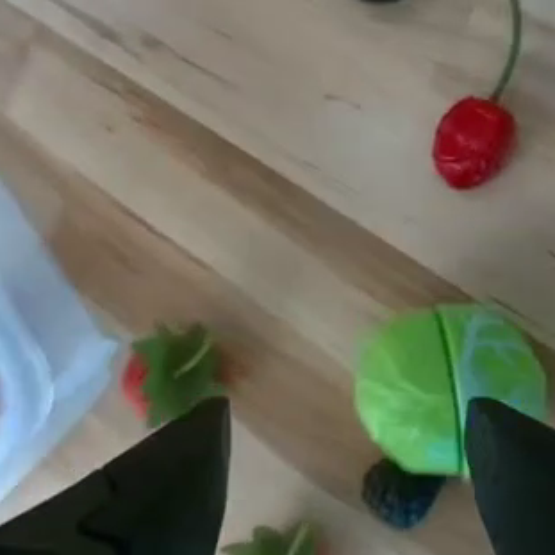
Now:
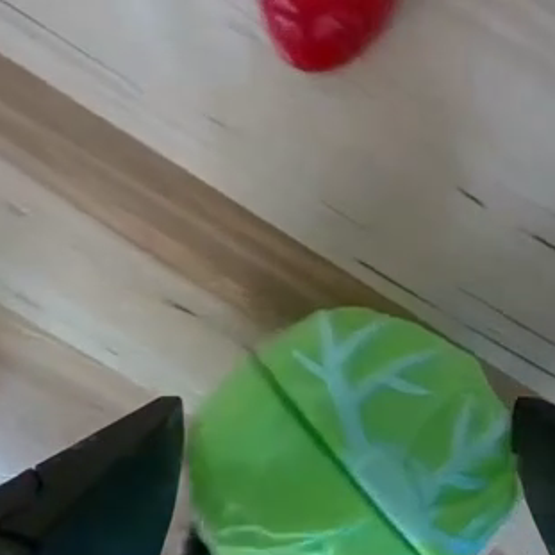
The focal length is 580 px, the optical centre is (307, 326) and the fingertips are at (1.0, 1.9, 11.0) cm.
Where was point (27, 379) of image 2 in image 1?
[288, 366]
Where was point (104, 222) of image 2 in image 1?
[339, 272]
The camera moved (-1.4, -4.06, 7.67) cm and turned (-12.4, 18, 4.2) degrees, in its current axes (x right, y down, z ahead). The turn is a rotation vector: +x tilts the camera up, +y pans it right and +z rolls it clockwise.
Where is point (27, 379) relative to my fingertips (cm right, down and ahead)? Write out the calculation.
Same point in image 1: (288, 366)
Lens distortion: small
With the camera's turn undone = (288, 366) rotated by (12.4, -18, -4.2) degrees = (94, 246)
Shift in y = 246 - 379 = -133 px
Pixels from centre = 246 - 326 = -80 px
Depth = (focal length · move down - pixels from centre · move ahead) / shift = (580 · (-4.06) - (-80) · 7.67) / (-133) = (-2354.8 - (-613.6)) / (-133) = -1741.2 / (-133) = 13.1 cm
Right of the camera = (x - centre x) · depth / focal length = (27 - 307) · 13.1 / 580 = -6.3 cm
Down from the camera = (y - centre y) · depth / focal length = (379 - 326) · 13.1 / 580 = 1.2 cm
From the fingertips = (right, down, depth) - fingertips = (-6.3, 1.2, 13.1) - (1.0, 1.9, 11.0) = (-7.3, -0.7, 2.1) cm
Between the fingers? no
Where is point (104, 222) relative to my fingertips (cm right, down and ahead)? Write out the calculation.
Same point in image 1: (339, 272)
Lens distortion: small
With the camera's turn undone = (339, 272) rotated by (12.4, -18, -4.2) degrees = (140, 140)
Shift in y = 140 - 222 = -82 px
Pixels from centre = 140 - 326 = -186 px
Depth = (focal length · move down - pixels from centre · move ahead) / shift = (580 · (-4.06) - (-186) · 7.67) / (-82) = (-2354.8 - (-1426.62)) / (-82) = -928.18 / (-82) = 11.3 cm
Right of the camera = (x - centre x) · depth / focal length = (104 - 307) · 11.3 / 580 = -4.0 cm
Down from the camera = (y - centre y) · depth / focal length = (222 - 326) · 11.3 / 580 = -2.0 cm
From the fingertips = (right, down, depth) - fingertips = (-4.0, -2.0, 11.3) - (1.0, 1.9, 11.0) = (-5.0, -3.9, 0.3) cm
Between the fingers? no
